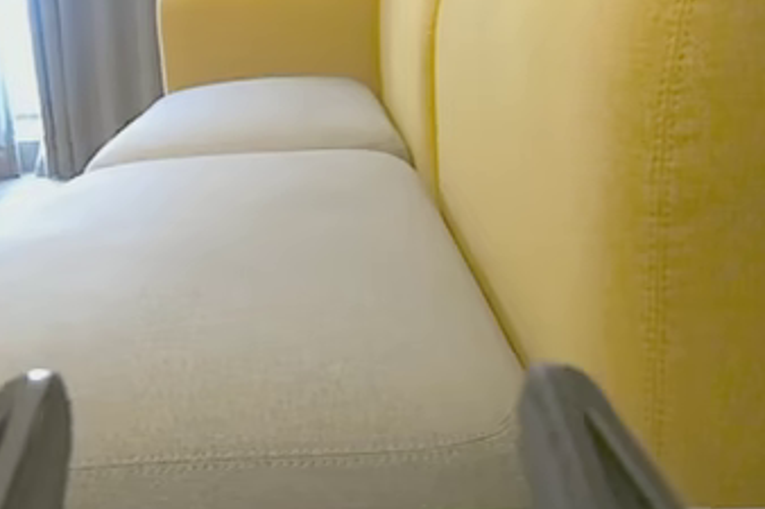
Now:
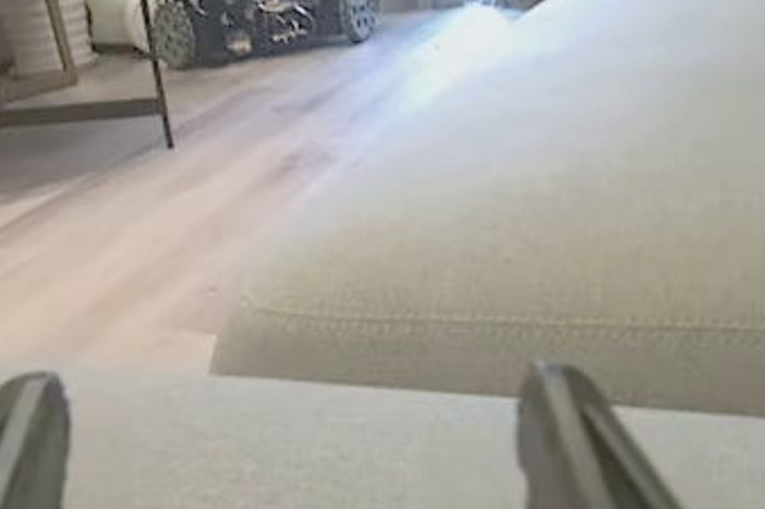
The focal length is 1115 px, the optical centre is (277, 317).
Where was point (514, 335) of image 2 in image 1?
out of view
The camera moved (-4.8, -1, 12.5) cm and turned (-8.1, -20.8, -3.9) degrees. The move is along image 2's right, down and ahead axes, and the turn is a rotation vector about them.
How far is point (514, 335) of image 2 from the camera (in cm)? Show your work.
In image 1: out of view, so can't triangulate
Estimated depth: about 60.0 cm
